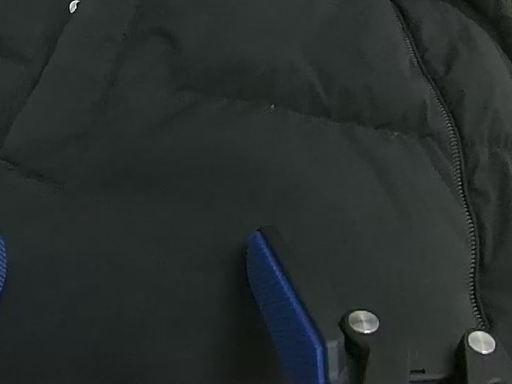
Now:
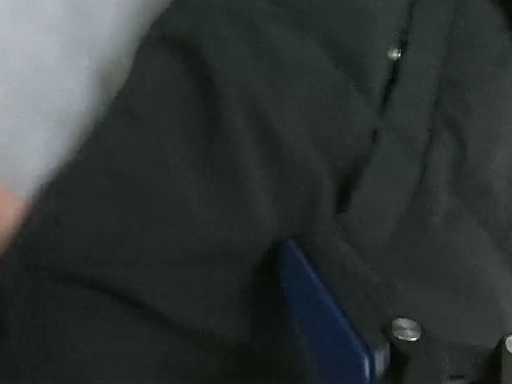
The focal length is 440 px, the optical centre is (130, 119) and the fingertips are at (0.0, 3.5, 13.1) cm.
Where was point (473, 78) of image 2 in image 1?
out of view
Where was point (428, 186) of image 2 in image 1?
[120, 97]
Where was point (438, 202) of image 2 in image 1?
[148, 106]
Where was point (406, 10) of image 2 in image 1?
out of view
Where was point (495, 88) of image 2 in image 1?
out of view
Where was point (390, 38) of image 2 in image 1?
[60, 1]
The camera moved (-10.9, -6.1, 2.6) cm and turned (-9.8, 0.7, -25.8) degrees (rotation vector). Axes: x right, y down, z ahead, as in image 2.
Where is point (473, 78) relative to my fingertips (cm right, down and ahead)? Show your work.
Same point in image 1: out of view, so can't triangulate
Depth ≈ 17.9 cm
Right of the camera ≈ 18.1 cm
Down from the camera ≈ -2.2 cm
Offset = (right, down, depth) - fingertips = (18.1, -2.2, 17.9) - (0.0, 3.5, 13.1) = (18.1, -5.7, 4.8) cm
Between the fingers? no
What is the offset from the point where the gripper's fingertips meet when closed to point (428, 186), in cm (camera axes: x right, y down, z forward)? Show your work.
Same point in image 1: (120, 97)
Lens distortion: too large to triangulate
Depth ≈ 14.2 cm
Right of the camera ≈ 11.7 cm
Down from the camera ≈ 2.6 cm
Offset = (right, down, depth) - fingertips = (11.7, 2.6, 14.2) - (0.0, 3.5, 13.1) = (11.7, -0.9, 1.1) cm
Between the fingers? no
